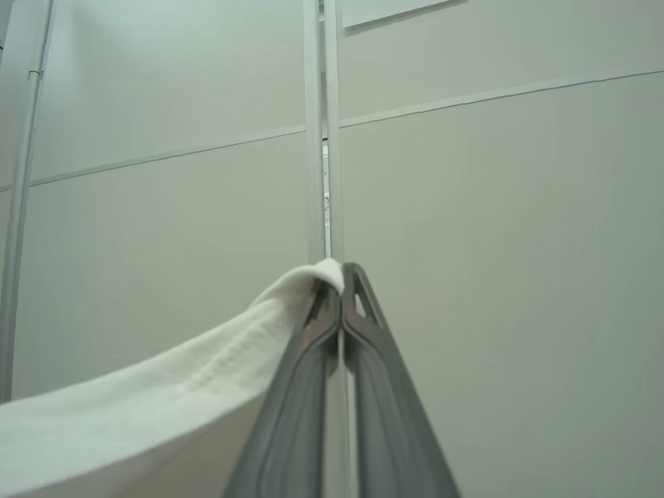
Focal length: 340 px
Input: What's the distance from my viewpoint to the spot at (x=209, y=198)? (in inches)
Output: 32.7
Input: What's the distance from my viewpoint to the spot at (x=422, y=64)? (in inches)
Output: 28.2
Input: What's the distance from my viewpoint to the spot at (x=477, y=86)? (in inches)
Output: 26.6
